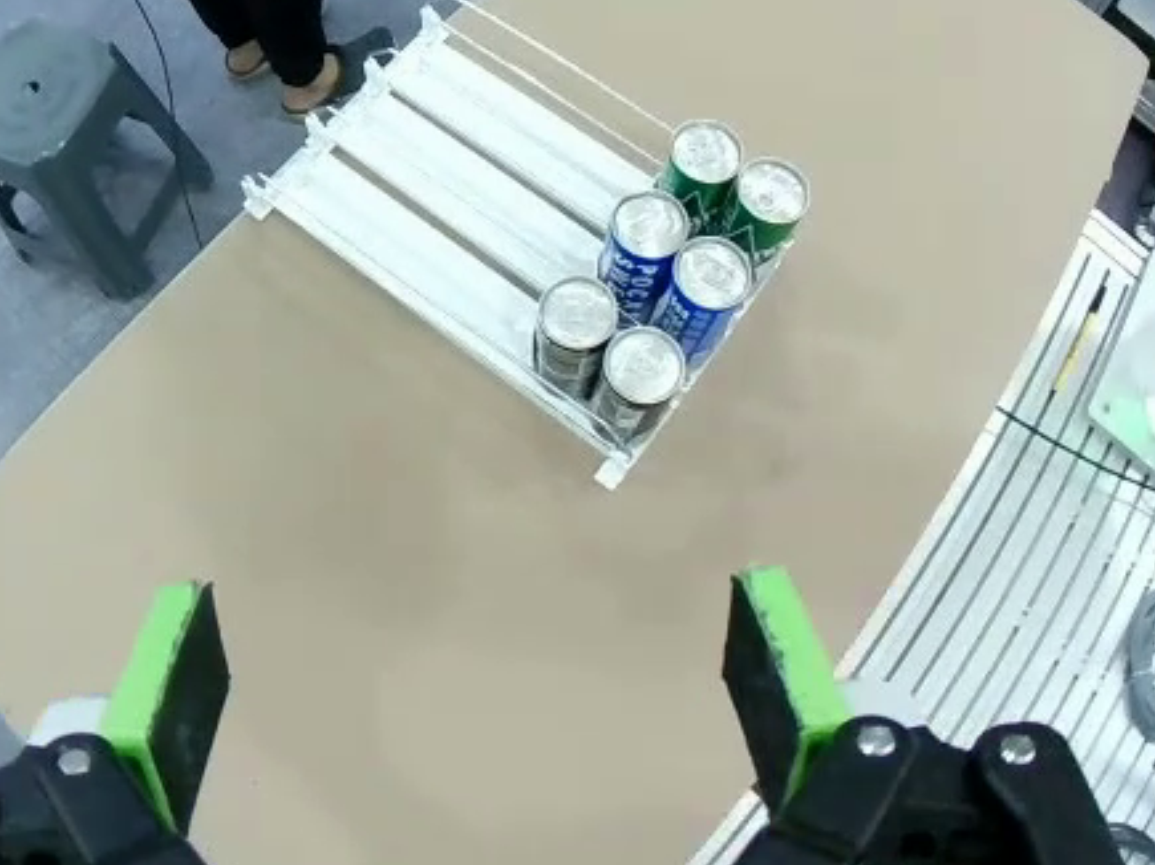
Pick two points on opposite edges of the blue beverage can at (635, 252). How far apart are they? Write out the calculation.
Physical size ≈ 4.5 cm
Opposite edges: (607, 239), (669, 268)
Apparent size = sqrt((669 - 607)^2 + (268 - 239)^2) = 68 px
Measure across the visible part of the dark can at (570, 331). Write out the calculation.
Physical size ≈ 4.6 cm
Opposite edges: (538, 319), (605, 346)
Apparent size = sqrt((605 - 538)^2 + (346 - 319)^2) = 72 px
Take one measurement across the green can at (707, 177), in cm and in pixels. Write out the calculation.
Physical size ≈ 4.7 cm
Opposite edges: (667, 163), (732, 186)
Apparent size = sqrt((732 - 667)^2 + (186 - 163)^2) = 69 px
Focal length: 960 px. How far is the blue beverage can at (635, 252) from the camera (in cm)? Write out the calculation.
Depth = focal length * physical size / apparent size = 960 * 4.5 / 68 = 63.5 cm
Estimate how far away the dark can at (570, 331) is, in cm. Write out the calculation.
Depth = focal length * physical size / apparent size = 960 * 4.6 / 72 = 61.3 cm
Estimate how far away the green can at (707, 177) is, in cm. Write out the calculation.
Depth = focal length * physical size / apparent size = 960 * 4.7 / 69 = 65.4 cm
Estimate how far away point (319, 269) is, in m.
0.765
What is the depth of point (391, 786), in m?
0.611
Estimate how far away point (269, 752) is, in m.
0.620
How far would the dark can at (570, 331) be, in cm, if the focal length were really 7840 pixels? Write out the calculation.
Depth = focal length * physical size / apparent size = 7840 * 4.6 / 72 = 500.9 cm
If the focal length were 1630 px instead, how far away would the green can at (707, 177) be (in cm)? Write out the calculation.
Depth = focal length * physical size / apparent size = 1630 * 4.7 / 69 = 111.0 cm
